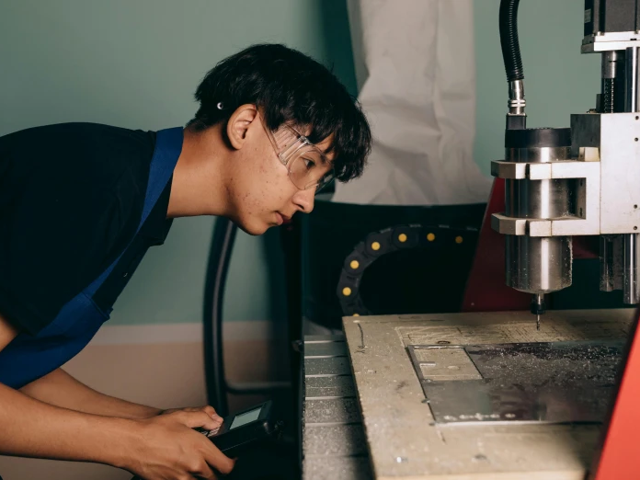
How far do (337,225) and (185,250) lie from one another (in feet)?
2.08

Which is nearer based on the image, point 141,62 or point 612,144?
point 612,144

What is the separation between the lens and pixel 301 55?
1.29m

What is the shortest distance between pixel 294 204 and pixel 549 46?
1.01 metres

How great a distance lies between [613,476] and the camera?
0.72 m

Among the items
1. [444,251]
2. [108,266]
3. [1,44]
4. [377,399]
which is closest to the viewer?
[377,399]

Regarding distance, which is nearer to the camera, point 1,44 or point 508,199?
point 508,199

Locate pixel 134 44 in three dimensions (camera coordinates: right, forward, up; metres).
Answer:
(-0.50, 1.91, 0.53)

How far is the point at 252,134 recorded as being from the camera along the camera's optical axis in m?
1.22

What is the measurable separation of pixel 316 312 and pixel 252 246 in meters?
0.47

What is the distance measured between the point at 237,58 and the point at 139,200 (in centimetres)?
35

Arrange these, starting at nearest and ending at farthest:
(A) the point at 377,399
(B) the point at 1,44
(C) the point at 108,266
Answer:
(A) the point at 377,399, (C) the point at 108,266, (B) the point at 1,44

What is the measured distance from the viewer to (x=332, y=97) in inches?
49.5

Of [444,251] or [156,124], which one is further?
[156,124]

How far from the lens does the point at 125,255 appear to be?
1.21m

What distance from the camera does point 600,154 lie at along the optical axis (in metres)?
0.95

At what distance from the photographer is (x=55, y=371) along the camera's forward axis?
1.45 metres

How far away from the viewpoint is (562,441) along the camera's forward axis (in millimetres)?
791

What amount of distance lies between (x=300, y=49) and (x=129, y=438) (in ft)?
4.05

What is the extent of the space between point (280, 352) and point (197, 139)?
0.96 m

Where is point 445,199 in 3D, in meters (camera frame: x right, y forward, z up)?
(0.28, 1.59, 0.09)

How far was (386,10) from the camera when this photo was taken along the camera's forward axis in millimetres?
1538

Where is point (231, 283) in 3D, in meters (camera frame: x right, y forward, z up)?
(-0.25, 2.04, -0.13)
